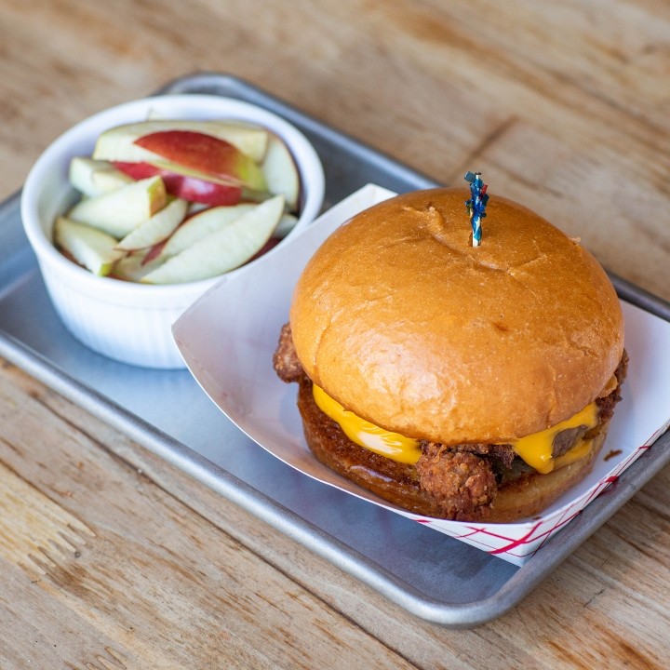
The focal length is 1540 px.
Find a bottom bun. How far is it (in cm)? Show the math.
Pixel: (407, 475)
Edge pixels: (309, 445), (563, 492)
Apparent size = √((563 - 309)² + (492 - 445)²) = 258 px
Physical size ≈ 8.4 cm
Distance = focal length × physical size / apparent size = 1540 × 8.4 / 258 = 50.1 cm
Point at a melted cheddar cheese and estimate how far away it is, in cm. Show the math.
Pixel: (410, 446)
Edge pixels: (318, 407), (589, 446)
Apparent size = √((589 - 318)² + (446 - 407)²) = 274 px
Physical size ≈ 8.8 cm
Distance = focal length × physical size / apparent size = 1540 × 8.8 / 274 = 49.5 cm
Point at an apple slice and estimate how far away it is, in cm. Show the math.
Pixel: (216, 128)
Edge pixels: (97, 141), (266, 134)
Apparent size = √((266 - 97)² + (141 - 134)²) = 169 px
Physical size ≈ 6.6 cm
Distance = focal length × physical size / apparent size = 1540 × 6.6 / 169 = 60.1 cm
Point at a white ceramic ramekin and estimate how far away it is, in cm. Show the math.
Pixel: (127, 301)
Edge pixels: (66, 327), (242, 103)
Apparent size = √((242 - 66)² + (327 - 103)²) = 285 px
Physical size ≈ 10.6 cm
Distance = focal length × physical size / apparent size = 1540 × 10.6 / 285 = 57.3 cm
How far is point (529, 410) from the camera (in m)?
0.473
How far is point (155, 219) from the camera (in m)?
0.571
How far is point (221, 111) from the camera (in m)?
0.629
